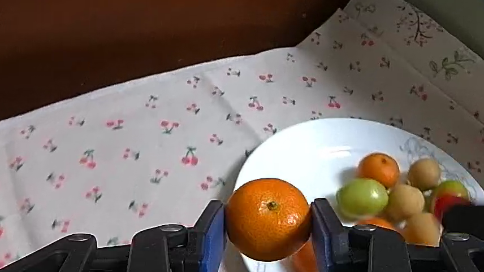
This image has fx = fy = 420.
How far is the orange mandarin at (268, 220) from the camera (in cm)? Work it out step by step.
Actual span ≈ 3.0 cm
Edges: (266, 178), (270, 262)
Apparent span = √((270 - 266)² + (262 - 178)²) = 84 px
Depth = focal length · actual span / apparent span = 420 · 3.0 / 84 = 15.0 cm
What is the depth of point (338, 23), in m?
0.449
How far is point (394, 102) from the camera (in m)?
0.399
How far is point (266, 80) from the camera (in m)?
0.403
